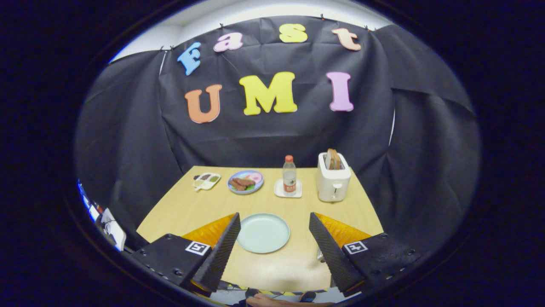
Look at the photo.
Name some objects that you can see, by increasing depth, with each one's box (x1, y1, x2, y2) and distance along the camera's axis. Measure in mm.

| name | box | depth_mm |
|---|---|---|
| light green plate | [237, 213, 290, 253] | 442 |
| white toaster | [316, 152, 351, 202] | 515 |
| plastic bottle | [283, 155, 296, 196] | 573 |
| bread slice | [325, 148, 336, 170] | 585 |
| white square tray | [274, 179, 302, 198] | 681 |
| colorful foam letter | [326, 72, 354, 111] | 770 |
| colorful foam letter | [239, 72, 297, 115] | 796 |
| blue oval plate | [227, 170, 264, 194] | 797 |
| colorful foam letter | [184, 84, 222, 124] | 852 |

